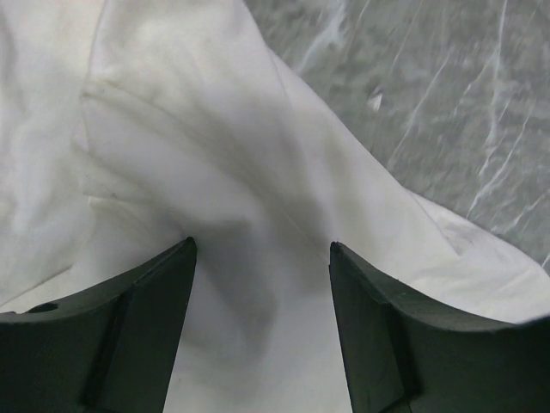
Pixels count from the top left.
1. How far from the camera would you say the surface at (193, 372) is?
~16.9 centimetres.
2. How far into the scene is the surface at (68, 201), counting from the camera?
~13.3 centimetres.
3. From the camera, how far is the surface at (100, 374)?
~7.1 centimetres.
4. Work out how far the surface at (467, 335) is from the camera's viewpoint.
~4.3 centimetres.
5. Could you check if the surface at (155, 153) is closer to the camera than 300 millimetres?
Yes.
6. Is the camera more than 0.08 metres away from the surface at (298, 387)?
Yes.
